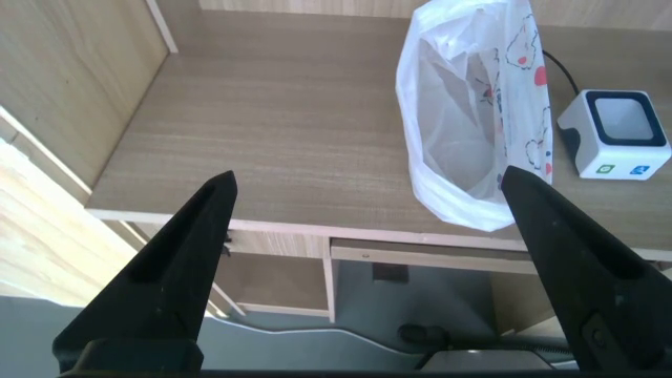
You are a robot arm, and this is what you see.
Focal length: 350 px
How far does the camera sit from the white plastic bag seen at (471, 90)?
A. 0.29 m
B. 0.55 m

B

